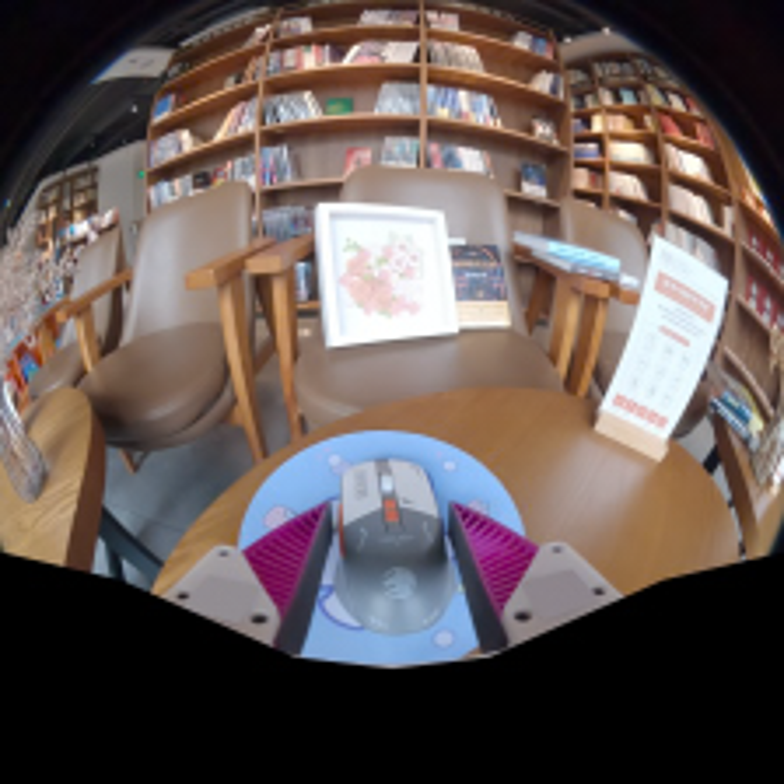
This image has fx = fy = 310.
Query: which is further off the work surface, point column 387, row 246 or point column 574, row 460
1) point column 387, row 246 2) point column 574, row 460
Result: 1) point column 387, row 246
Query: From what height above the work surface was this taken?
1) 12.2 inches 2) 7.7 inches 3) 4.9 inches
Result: 2) 7.7 inches
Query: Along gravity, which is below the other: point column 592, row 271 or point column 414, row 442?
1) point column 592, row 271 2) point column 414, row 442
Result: 2) point column 414, row 442
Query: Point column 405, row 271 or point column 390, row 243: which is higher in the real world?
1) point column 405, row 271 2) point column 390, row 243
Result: 2) point column 390, row 243
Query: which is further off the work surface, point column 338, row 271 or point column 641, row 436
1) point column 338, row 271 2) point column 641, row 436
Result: 1) point column 338, row 271
